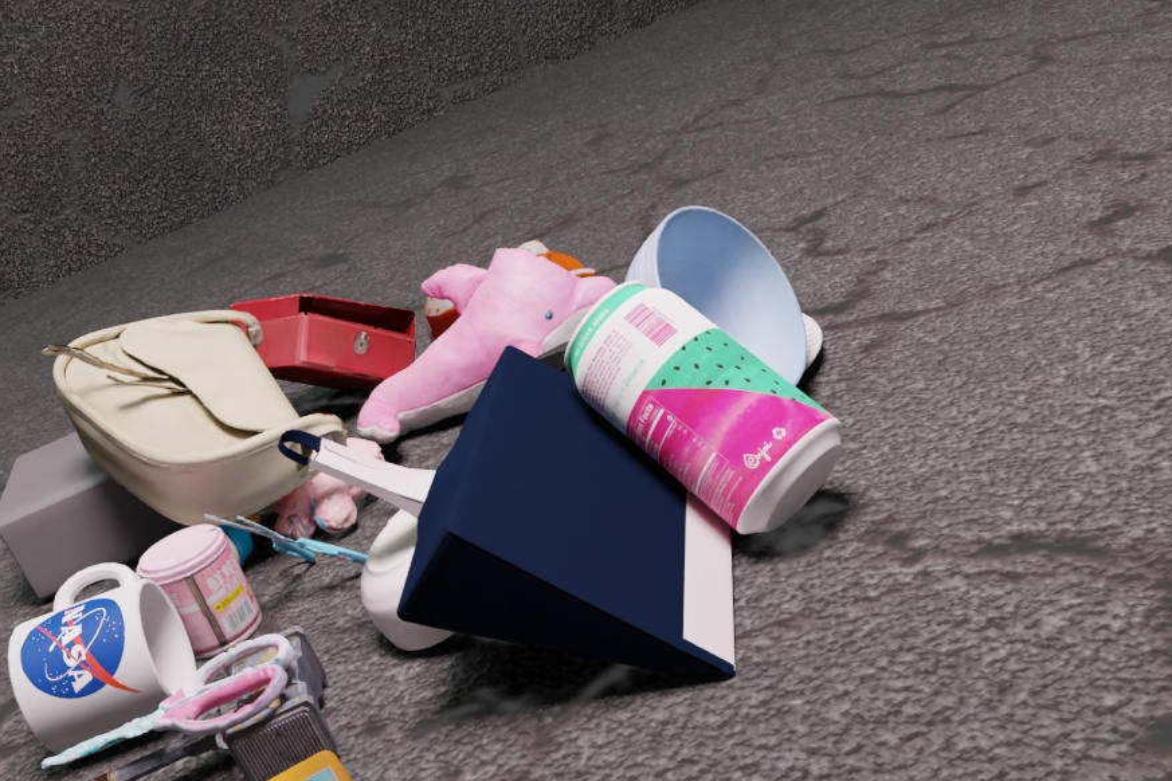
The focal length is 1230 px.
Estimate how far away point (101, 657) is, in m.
0.776
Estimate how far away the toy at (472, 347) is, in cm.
110.2
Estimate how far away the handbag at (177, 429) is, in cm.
98.6
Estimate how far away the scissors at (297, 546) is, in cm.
90.4
